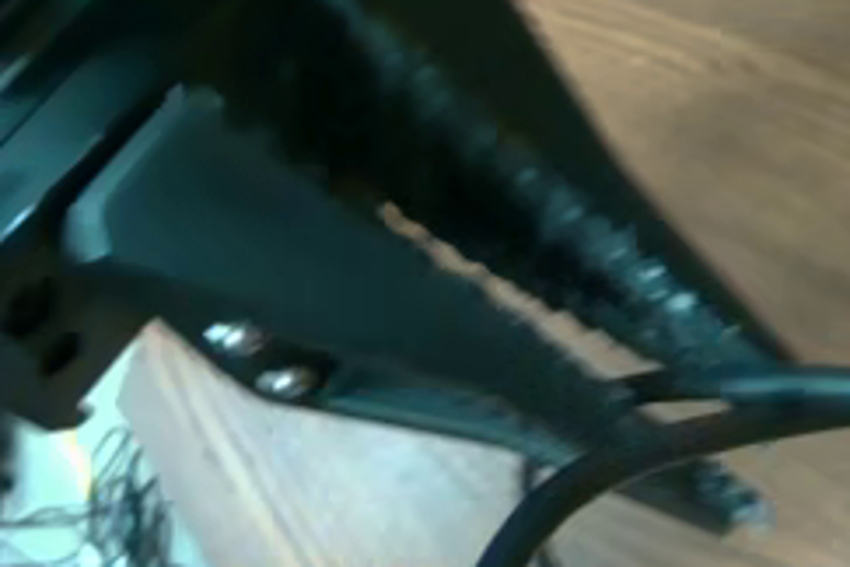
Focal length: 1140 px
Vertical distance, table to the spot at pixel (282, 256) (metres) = 0.300
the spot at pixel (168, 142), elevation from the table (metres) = 0.312
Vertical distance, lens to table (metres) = 0.357
